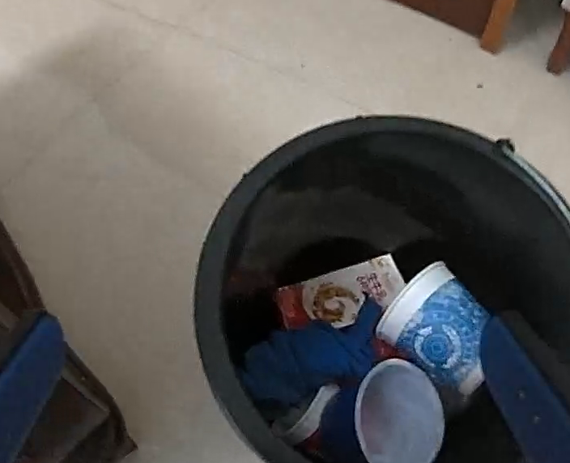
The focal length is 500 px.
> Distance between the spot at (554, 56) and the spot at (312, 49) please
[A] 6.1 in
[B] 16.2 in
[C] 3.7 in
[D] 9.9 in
B
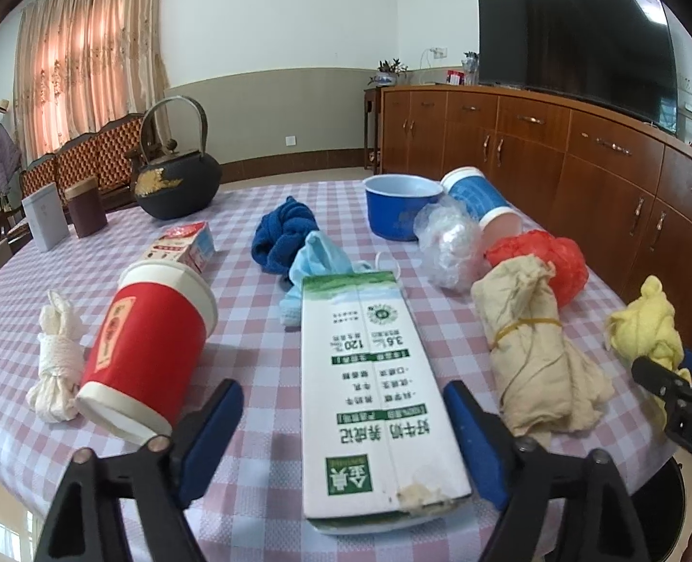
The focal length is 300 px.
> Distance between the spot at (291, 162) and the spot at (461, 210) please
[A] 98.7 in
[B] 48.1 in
A
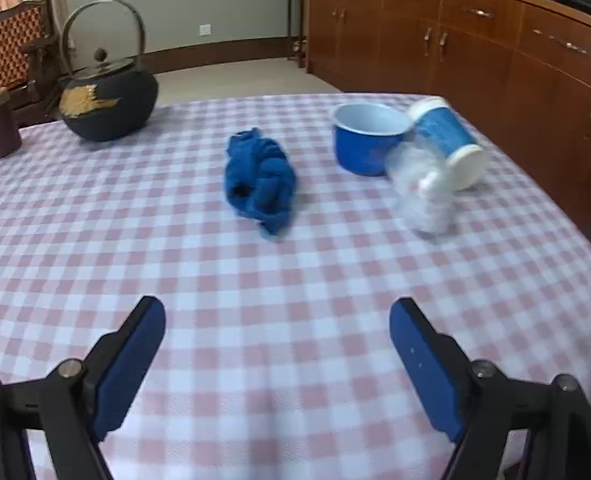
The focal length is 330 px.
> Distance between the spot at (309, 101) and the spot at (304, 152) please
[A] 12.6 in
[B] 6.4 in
B
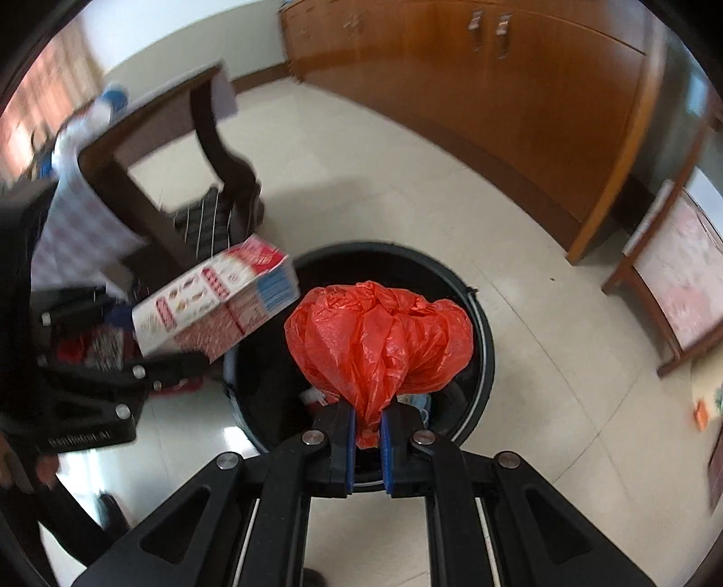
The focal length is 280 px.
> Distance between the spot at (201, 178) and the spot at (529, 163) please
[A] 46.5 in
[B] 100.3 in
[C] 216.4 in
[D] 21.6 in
A
